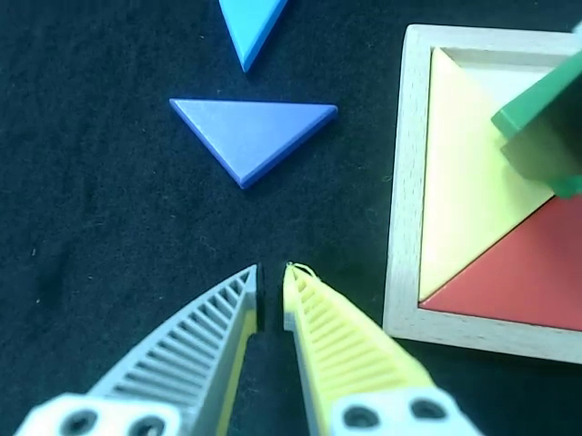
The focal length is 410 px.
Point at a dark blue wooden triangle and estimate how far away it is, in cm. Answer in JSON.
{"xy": [251, 135], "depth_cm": 15.4}
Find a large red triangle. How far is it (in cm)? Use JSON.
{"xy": [519, 282], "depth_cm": 13.8}
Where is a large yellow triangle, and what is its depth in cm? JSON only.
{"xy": [472, 208], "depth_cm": 14.5}
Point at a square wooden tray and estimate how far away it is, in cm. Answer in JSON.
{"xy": [401, 227], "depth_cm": 14.6}
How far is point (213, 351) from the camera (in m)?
0.10
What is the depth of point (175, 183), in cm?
16.1
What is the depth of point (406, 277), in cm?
14.2
